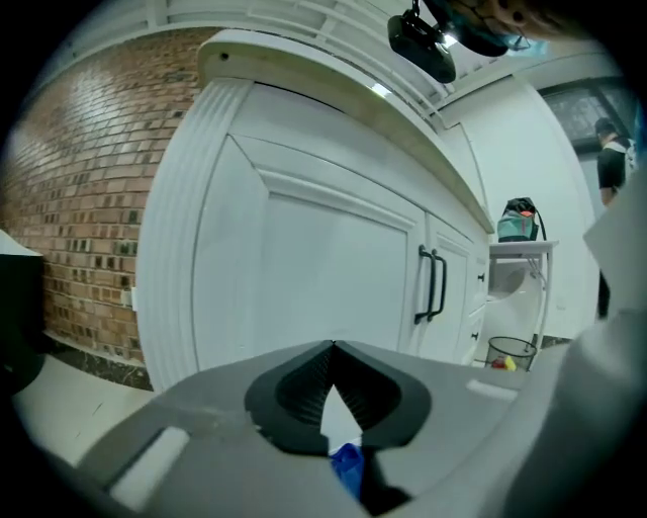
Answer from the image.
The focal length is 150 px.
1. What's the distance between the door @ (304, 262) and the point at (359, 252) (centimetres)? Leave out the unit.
6.4
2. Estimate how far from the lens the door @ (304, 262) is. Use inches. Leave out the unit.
5.4
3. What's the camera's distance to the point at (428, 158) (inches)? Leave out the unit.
8.2
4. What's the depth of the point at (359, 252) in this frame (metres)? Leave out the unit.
0.167
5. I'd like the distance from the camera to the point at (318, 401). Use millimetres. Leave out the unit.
81
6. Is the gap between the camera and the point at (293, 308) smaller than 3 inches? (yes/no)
No
